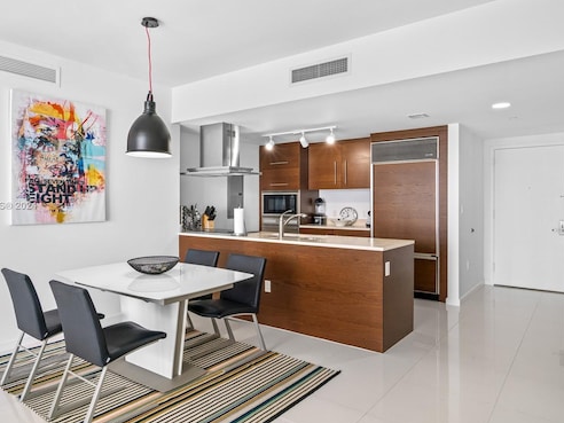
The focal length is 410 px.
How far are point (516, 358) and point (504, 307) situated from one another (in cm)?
183

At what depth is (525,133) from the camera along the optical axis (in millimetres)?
6062

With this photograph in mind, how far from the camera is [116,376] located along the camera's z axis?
297 centimetres

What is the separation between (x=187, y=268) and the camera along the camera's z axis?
11.4ft

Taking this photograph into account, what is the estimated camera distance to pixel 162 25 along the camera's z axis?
3.13 metres

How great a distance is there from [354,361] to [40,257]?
297 centimetres

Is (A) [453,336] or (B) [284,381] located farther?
(A) [453,336]

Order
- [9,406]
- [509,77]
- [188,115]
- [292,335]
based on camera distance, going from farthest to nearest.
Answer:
[188,115], [292,335], [509,77], [9,406]

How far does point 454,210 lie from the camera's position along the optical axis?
5289 mm

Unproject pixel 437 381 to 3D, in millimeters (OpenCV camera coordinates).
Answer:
(1124, 1234, 3056)

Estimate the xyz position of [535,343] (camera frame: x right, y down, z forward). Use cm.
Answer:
(232, 121, 391)

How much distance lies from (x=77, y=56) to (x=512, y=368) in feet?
15.3

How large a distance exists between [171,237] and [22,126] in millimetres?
2064

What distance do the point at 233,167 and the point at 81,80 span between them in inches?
73.0

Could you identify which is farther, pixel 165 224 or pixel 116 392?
pixel 165 224

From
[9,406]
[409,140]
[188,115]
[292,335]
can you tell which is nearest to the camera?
[9,406]

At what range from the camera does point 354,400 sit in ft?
8.96

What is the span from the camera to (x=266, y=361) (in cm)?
333

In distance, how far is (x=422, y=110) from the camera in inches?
175

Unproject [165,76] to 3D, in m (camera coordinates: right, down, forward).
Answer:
(-1.29, -1.50, 4.41)

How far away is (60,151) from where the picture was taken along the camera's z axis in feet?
12.3

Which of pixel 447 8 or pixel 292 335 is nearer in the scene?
pixel 447 8

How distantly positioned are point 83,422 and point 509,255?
6.21m
